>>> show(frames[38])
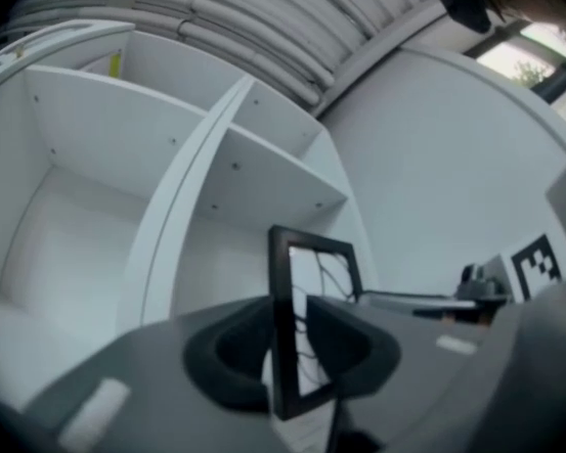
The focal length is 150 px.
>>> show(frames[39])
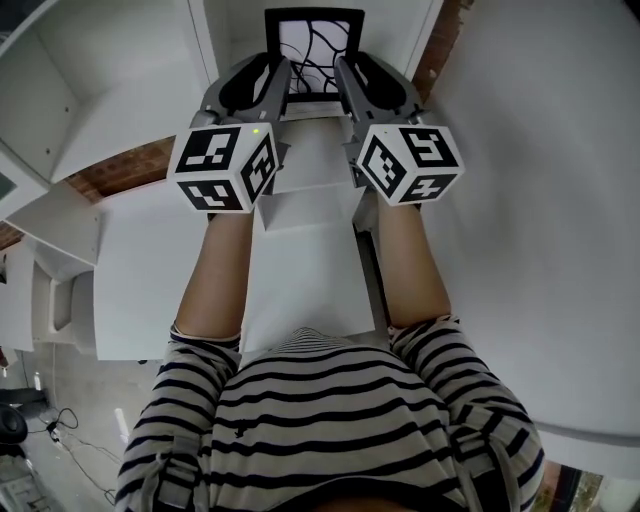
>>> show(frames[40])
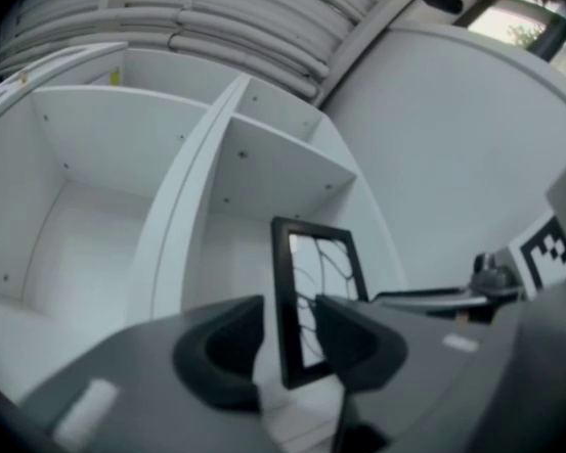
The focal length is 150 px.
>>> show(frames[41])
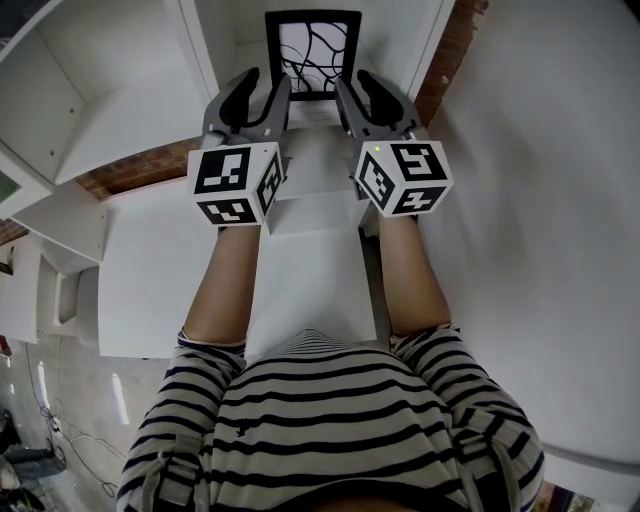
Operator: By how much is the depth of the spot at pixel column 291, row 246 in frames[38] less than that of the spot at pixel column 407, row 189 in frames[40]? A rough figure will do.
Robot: 386 millimeters
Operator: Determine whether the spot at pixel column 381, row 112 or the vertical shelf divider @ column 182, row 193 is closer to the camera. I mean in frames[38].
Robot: the vertical shelf divider @ column 182, row 193
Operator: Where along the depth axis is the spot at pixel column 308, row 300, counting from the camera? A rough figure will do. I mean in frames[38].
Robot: 100 millimeters
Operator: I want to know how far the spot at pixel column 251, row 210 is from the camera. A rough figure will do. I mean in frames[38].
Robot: 322 millimeters
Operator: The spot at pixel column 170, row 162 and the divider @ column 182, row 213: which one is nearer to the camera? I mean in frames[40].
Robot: the divider @ column 182, row 213
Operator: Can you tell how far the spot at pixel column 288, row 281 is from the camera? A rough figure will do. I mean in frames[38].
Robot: 118 millimeters
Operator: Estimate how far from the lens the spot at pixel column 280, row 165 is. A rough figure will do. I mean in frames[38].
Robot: 223 millimeters
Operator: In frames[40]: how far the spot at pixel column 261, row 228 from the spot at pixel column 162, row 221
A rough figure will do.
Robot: 317 millimeters
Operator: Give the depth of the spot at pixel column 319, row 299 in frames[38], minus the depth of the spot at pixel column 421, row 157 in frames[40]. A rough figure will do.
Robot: -380 millimeters
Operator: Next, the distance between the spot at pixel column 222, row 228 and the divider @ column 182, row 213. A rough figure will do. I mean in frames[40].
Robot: 267 millimeters
